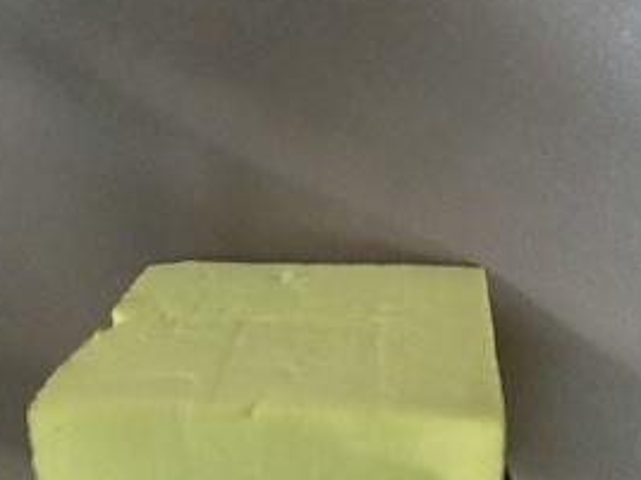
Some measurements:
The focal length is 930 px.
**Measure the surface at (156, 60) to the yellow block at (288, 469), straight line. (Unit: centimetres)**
8.0 centimeters

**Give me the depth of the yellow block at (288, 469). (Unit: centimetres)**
12.1 centimeters

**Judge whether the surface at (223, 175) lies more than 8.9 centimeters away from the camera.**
yep

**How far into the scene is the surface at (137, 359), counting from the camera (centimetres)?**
13.3 centimeters

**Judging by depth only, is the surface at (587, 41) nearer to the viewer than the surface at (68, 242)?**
yep

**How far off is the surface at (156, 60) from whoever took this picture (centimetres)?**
16.6 centimeters

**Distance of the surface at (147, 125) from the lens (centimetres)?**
17.0 centimeters

